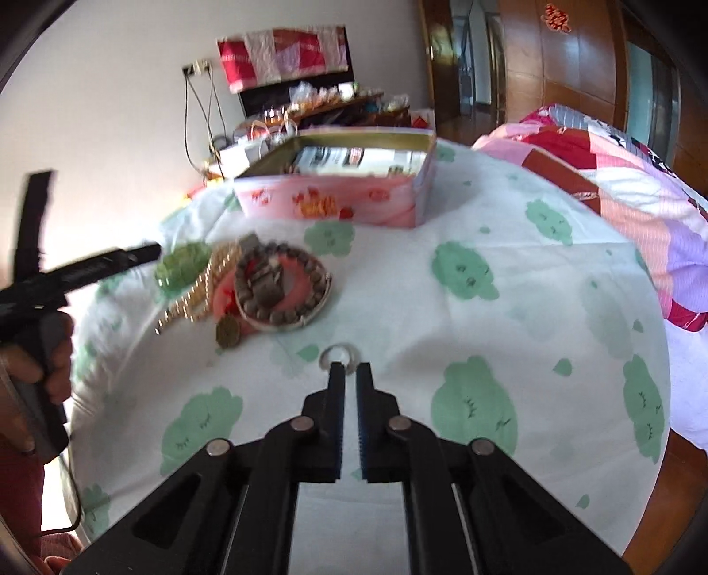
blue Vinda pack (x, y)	blue Vinda pack not found
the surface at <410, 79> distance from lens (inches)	76
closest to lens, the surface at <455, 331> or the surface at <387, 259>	surface at <455, 331>
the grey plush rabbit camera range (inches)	not in view
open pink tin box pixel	<336, 201>
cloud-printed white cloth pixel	<443, 211>
